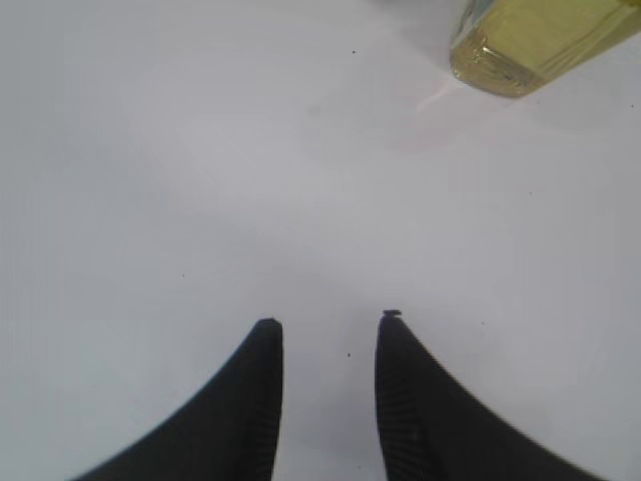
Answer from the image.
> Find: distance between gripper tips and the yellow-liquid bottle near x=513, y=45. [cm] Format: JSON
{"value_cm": 21.1}
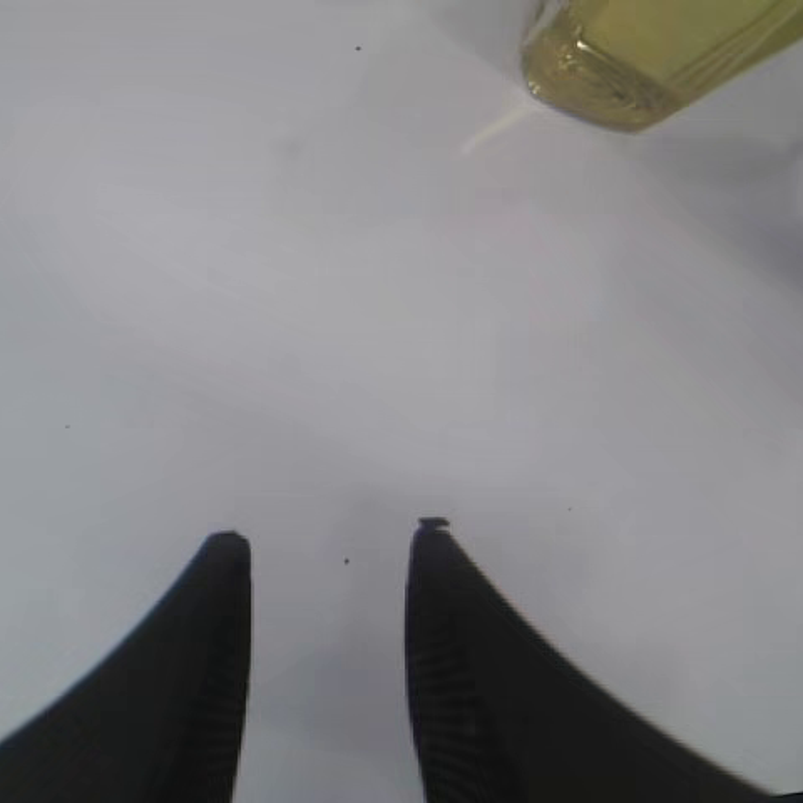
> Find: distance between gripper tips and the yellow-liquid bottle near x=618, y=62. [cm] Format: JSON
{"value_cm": 22.2}
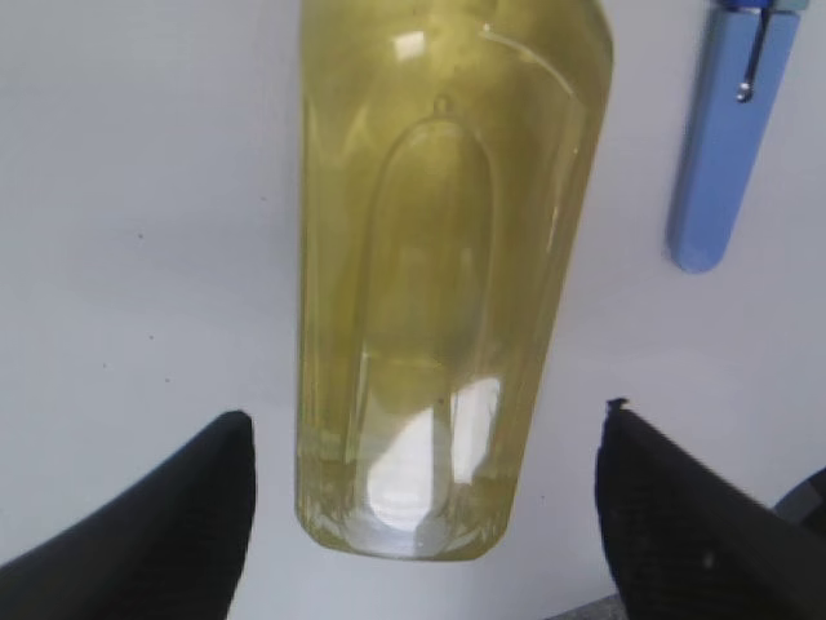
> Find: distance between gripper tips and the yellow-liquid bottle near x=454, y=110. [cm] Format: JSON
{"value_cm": 6.4}
